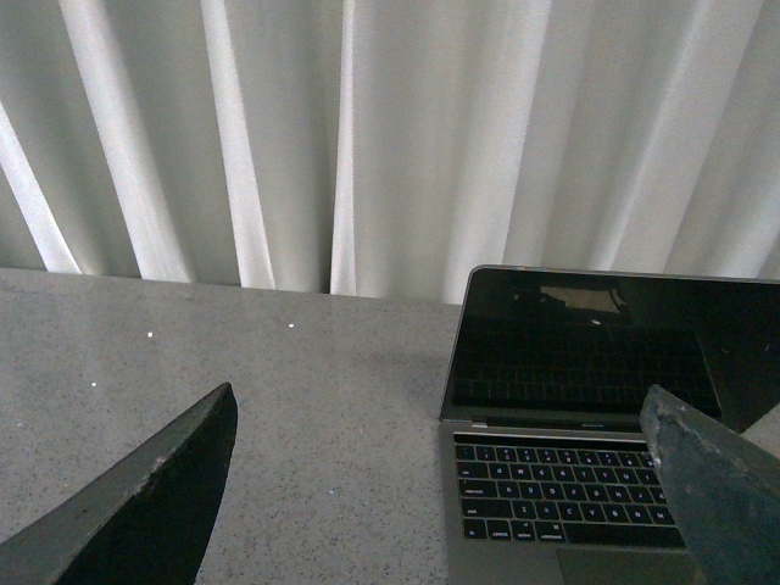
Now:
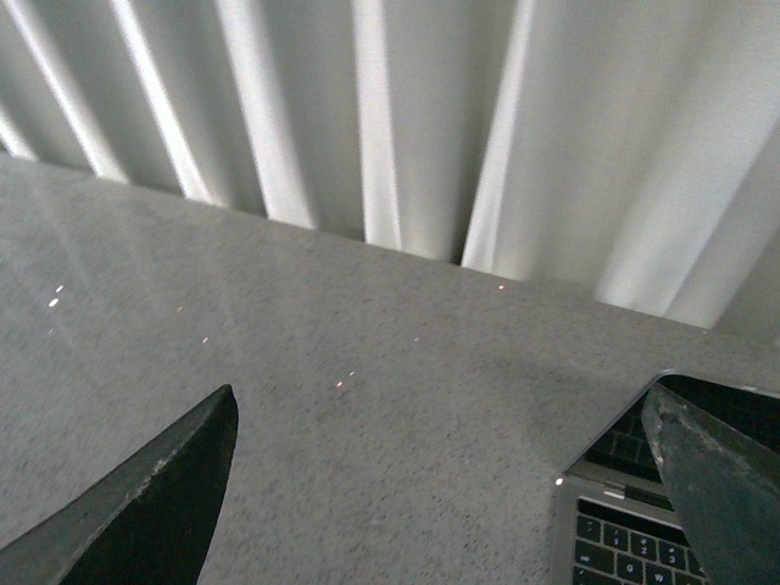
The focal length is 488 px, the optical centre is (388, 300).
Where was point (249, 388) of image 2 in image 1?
[149, 413]
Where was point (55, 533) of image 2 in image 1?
on the gripper
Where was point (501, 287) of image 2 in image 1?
[366, 303]
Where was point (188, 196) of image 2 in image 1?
[52, 269]
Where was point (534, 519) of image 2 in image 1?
[423, 458]
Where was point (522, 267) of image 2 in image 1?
[380, 286]
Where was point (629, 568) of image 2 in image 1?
[499, 471]
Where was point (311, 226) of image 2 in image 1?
[187, 279]
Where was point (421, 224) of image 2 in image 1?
[290, 260]
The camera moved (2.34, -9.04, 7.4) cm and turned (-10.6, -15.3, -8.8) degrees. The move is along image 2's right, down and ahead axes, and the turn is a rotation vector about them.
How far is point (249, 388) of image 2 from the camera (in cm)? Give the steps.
Match in image 1: (149, 413)
Lens distortion: small
Without the rotation = (149, 413) rotated by (10.6, 15.3, 8.8) degrees = (292, 291)
Parallax in y = 291 - 388 = -97 px
Pixels from centre = 291 - 300 = -9 px
Depth = (focal length * move down - pixels from centre * move ahead) / parallax = (488 * (-9.04) - (-9) * 7.4) / (-97) = (-4411.52 - (-66.6)) / (-97) = -4344.92 / (-97) = 44.8 cm
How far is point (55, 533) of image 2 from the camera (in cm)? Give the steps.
Match in image 1: it moves with the camera, so can't triangulate
Depth ~ 6.2 cm
